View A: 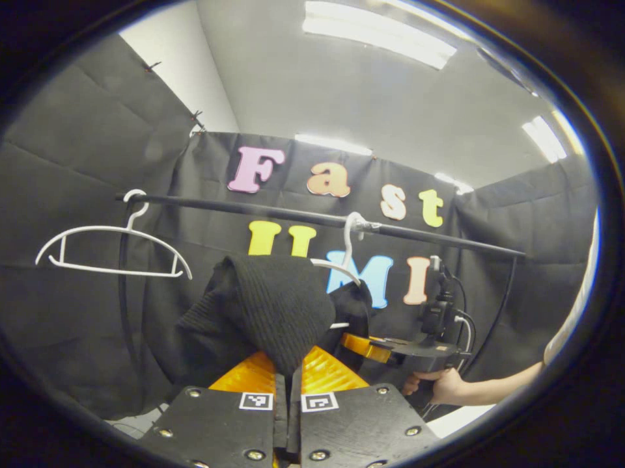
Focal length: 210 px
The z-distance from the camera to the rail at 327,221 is 0.320 m.
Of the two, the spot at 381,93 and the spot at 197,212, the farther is the spot at 381,93.
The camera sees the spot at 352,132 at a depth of 2.680 m.
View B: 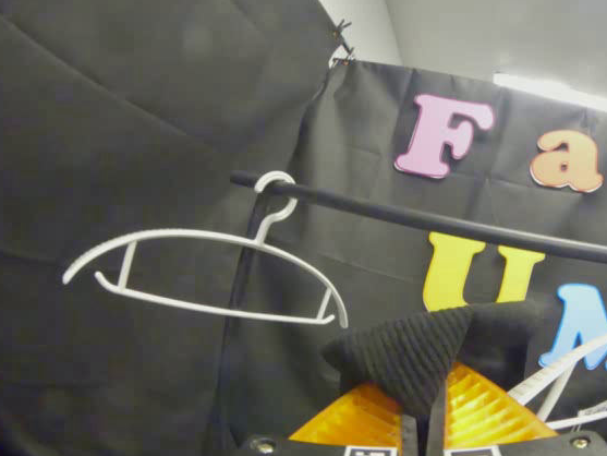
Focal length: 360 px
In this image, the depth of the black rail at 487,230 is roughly 0.286 m.
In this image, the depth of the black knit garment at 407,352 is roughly 0.112 m.
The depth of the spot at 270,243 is 1.049 m.
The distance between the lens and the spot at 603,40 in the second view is 1.483 m.
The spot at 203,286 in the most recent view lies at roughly 0.940 m from the camera.
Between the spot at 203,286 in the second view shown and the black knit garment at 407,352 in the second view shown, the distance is 0.899 m.
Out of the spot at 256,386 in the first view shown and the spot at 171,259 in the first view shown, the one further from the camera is the spot at 171,259 in the first view shown.
